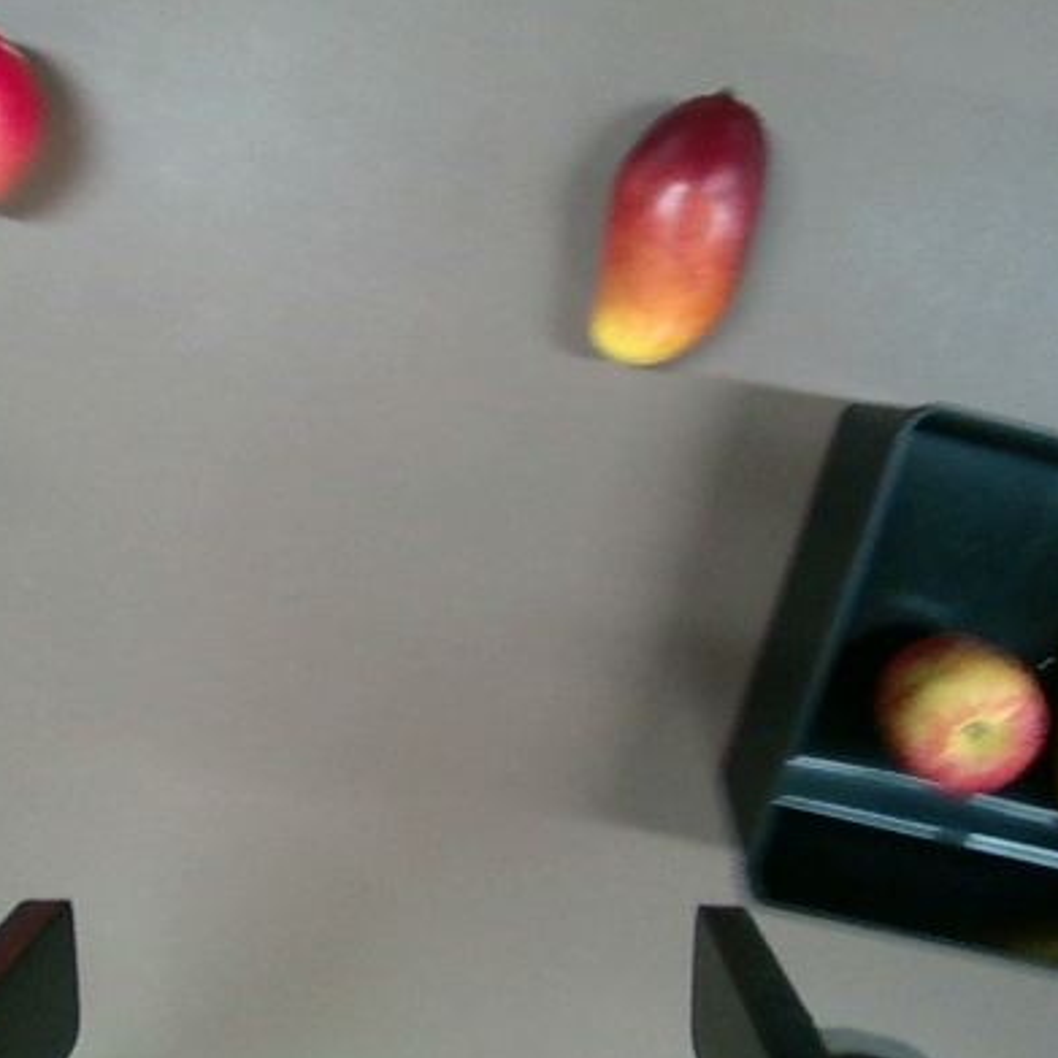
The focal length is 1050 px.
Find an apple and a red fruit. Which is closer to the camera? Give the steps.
Apple: at (961, 707), depth ≈ 49.2 cm
Red fruit: at (691, 185), depth ≈ 44.7 cm
Comparison: 44.7 < 49.2
Closer: red fruit
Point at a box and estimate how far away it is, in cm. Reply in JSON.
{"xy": [956, 518], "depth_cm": 53.9}
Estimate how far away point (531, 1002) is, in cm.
62.5
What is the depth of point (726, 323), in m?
0.518
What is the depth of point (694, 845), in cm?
59.4
